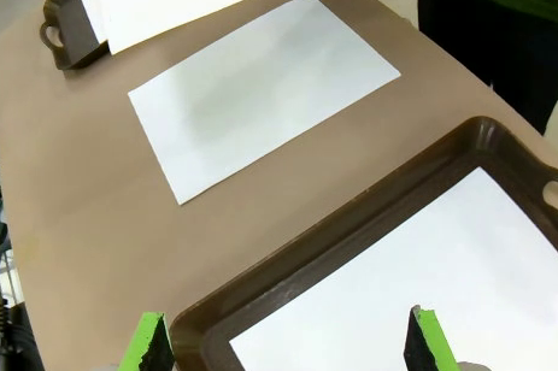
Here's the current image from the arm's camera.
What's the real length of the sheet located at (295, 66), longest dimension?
0.294 m
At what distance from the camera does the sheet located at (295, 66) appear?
0.525 m
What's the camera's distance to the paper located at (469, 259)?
0.366 m
